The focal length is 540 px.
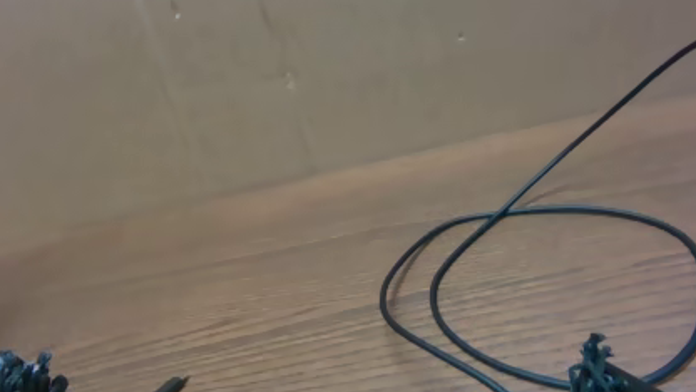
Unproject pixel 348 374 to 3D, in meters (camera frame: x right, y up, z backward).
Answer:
(0.000, -0.116, -0.357)

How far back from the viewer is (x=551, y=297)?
0.368 meters

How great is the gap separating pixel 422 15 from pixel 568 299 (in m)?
0.334

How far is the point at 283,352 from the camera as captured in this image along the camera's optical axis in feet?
1.288

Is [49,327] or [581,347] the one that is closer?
[581,347]

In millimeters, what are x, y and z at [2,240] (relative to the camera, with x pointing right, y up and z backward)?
(-515, -66, -773)

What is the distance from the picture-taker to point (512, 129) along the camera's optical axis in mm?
614

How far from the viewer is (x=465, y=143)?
61.8 cm

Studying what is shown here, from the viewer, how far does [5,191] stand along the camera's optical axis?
0.733m

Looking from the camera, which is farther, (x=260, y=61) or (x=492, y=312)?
(x=260, y=61)

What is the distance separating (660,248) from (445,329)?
0.156 metres

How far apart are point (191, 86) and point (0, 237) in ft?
1.328

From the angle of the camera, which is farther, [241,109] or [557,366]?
[241,109]

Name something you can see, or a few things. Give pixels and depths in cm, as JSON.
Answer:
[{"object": "brown cardboard wall", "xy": [281, 24], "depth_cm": 59.0}]

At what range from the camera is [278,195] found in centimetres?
63.8

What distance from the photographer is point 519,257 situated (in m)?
0.414

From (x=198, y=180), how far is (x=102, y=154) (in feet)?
0.432

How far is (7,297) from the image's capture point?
603mm
